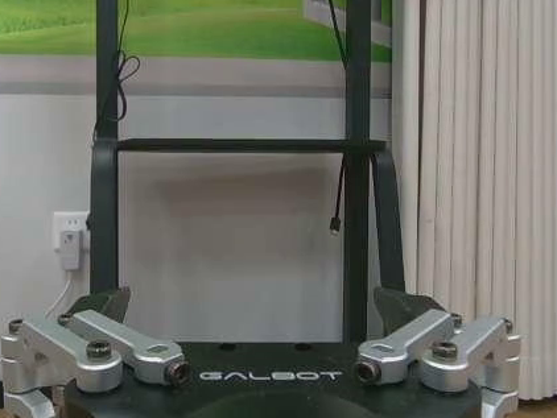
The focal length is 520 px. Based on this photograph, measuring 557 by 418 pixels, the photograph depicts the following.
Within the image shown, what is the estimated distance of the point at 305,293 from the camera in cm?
122.5

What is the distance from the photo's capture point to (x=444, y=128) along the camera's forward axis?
1.094 metres

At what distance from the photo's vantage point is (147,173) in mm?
1109

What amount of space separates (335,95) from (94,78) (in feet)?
1.765

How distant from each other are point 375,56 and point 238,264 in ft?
1.875

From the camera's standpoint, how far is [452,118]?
109.6 cm

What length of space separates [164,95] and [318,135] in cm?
35.9

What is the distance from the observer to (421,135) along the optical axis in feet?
3.594

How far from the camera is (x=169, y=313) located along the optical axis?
3.794 feet

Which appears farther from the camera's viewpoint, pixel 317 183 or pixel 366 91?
pixel 317 183

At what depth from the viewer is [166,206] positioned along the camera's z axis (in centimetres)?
112.7

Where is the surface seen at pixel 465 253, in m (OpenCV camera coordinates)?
(0.391, 0.093, 1.138)

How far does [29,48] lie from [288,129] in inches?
23.05

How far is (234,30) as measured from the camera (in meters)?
1.114

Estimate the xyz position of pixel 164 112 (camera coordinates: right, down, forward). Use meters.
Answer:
(-0.250, -0.211, 1.103)

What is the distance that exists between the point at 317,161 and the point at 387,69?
267mm

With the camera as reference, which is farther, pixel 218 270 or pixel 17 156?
pixel 218 270

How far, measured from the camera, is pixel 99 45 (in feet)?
3.057

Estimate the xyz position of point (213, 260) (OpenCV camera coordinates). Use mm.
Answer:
(-149, 116, 1165)

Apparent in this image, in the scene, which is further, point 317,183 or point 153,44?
point 317,183

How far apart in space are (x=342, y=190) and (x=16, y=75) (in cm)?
73.4
